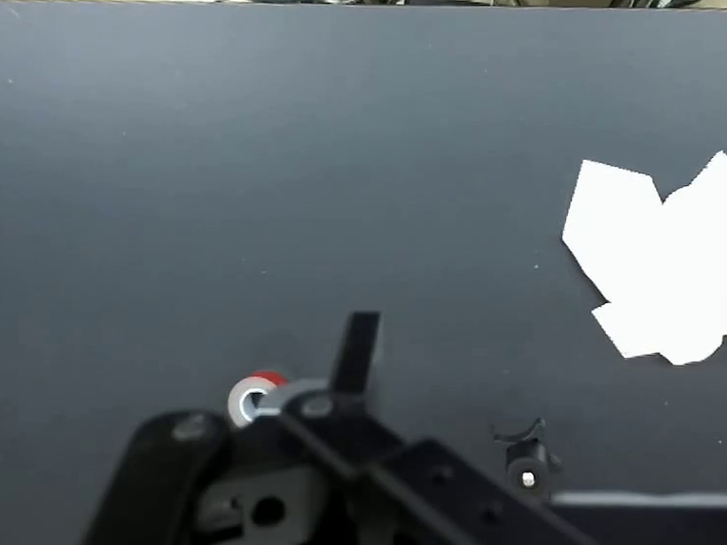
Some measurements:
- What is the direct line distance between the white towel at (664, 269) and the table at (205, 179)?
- I'd say 15.9 in.
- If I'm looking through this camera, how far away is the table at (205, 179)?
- About 25.7 in.
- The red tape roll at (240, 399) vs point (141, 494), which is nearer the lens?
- Point (141, 494) is nearer.
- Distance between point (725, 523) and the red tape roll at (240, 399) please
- Around 22.8 in, point to point.
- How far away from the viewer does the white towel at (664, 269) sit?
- It's 22.5 in away.
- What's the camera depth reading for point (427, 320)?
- Its depth is about 24.5 in.
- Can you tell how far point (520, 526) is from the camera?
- Depth: 3.2 in.
